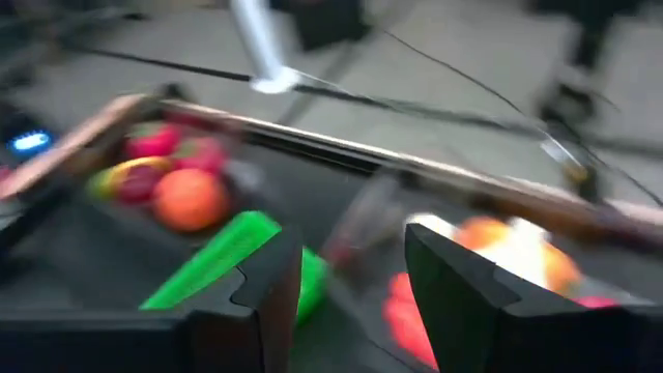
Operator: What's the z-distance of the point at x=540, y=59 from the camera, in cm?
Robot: Looks like 187.4 cm.
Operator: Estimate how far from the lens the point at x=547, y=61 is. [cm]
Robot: About 184.7 cm.
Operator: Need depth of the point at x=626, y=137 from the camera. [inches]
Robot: 55.1 in.
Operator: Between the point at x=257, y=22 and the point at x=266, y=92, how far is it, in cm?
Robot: 44.4 cm
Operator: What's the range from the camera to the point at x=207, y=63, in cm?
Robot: 280.1 cm, roughly.
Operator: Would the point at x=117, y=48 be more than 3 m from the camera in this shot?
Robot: Yes
